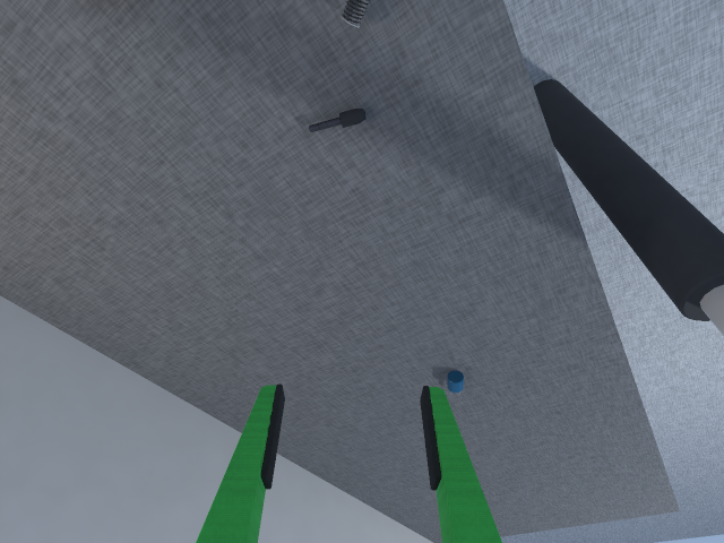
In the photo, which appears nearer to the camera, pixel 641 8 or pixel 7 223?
pixel 7 223

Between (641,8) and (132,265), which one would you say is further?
(641,8)

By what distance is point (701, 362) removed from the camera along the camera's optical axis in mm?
1655

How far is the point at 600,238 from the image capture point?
1.239m

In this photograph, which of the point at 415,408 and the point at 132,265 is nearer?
the point at 132,265

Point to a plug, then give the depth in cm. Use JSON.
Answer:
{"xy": [343, 120], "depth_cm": 34.7}

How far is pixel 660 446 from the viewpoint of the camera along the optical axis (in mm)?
2166

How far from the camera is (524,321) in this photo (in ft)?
1.761

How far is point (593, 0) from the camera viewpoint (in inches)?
32.70

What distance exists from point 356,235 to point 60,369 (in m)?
0.458

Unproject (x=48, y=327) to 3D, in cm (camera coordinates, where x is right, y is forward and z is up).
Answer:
(-43.9, 55.8, -7.8)

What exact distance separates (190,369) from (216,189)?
1.137 ft

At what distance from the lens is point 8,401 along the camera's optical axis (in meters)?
0.489

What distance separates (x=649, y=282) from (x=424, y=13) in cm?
142.8

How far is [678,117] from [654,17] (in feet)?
0.866

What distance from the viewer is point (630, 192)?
59.0 cm

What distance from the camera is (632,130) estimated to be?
3.319 ft

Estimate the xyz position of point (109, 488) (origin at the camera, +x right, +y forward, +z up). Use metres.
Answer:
(-0.345, 0.544, -0.295)
